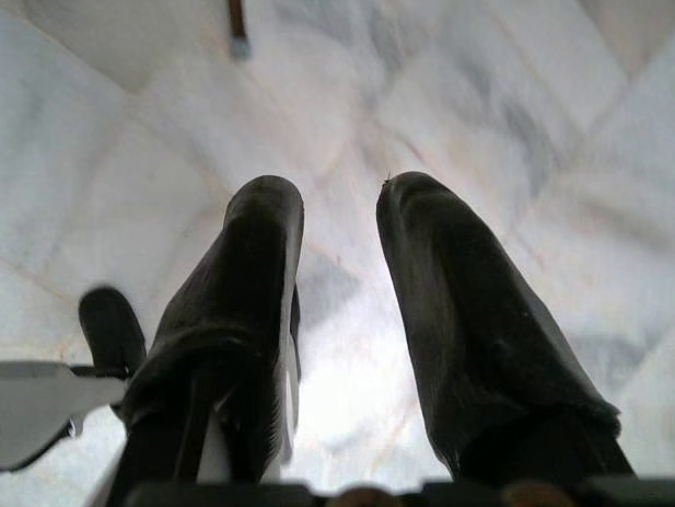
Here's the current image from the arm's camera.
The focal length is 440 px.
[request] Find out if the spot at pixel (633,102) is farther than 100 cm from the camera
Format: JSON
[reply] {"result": false}
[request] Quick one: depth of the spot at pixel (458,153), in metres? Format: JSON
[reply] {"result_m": 0.686}
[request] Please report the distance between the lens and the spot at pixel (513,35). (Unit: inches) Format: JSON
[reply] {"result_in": 26.1}
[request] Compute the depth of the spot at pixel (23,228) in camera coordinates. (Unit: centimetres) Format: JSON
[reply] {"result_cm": 62.3}
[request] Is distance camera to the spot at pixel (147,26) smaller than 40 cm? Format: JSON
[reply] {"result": false}
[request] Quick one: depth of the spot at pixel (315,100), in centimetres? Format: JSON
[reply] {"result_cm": 64.3}
